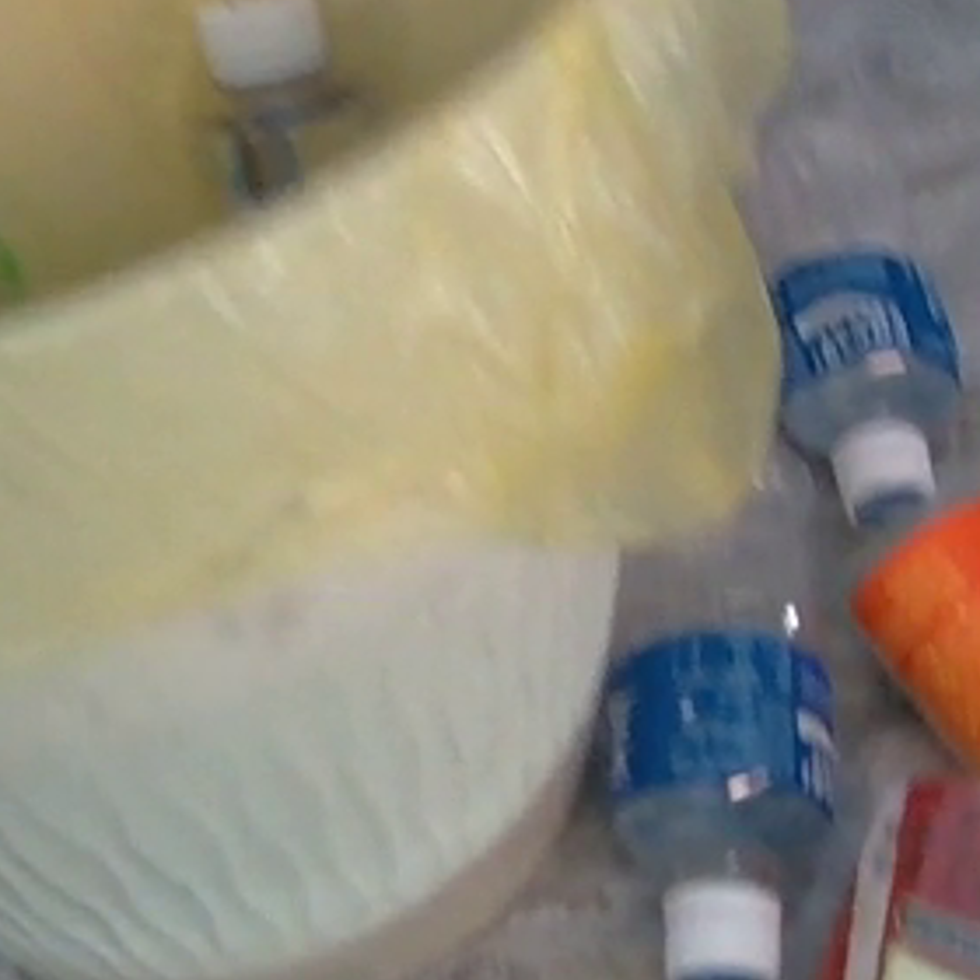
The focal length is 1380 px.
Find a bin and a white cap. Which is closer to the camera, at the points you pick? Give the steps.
Bin: pixel (166, 600), depth: about 19.3 cm
White cap: pixel (726, 922), depth: about 35.1 cm
Compare the depths: 19.3 < 35.1
Closer to the camera: bin
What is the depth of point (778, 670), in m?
0.378
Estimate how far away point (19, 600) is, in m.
0.179
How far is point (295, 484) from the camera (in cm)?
18.8
